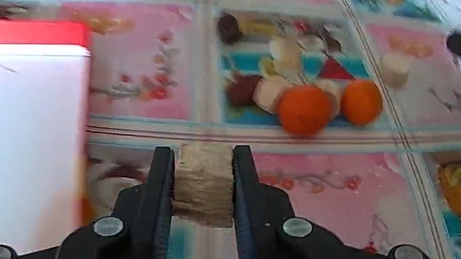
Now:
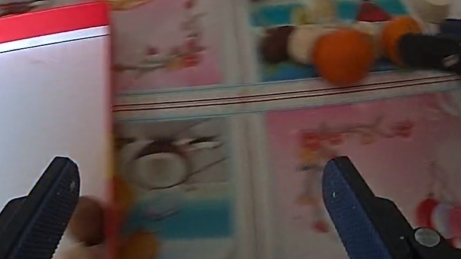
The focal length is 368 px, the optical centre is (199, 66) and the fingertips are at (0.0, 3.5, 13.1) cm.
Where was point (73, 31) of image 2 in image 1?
[52, 46]
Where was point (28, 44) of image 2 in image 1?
[5, 51]
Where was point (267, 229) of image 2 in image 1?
out of view
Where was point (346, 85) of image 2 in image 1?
[303, 136]
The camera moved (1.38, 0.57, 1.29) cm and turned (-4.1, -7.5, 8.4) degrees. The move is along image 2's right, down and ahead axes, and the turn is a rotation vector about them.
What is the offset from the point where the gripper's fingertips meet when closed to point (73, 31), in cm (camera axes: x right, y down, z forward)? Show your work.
Same point in image 1: (52, 46)
Lens distortion: too large to triangulate
Depth ~ 25.6 cm
Right of the camera ~ -9.1 cm
Down from the camera ~ -2.6 cm
From the fingertips = (right, down, depth) - fingertips = (-9.1, -2.6, 25.6) - (0.0, 3.5, 13.1) = (-9.1, -6.1, 12.5) cm
If I closed now, would that point be between the fingertips? no
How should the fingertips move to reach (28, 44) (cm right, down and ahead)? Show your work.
Same point in image 1: (5, 51)
Lens distortion: too large to triangulate
Depth ~ 25.6 cm
Right of the camera ~ -12.8 cm
Down from the camera ~ -1.7 cm
From the fingertips = (right, down, depth) - fingertips = (-12.8, -1.7, 25.6) - (0.0, 3.5, 13.1) = (-12.8, -5.2, 12.5) cm
If I closed now, would that point be between the fingertips? no
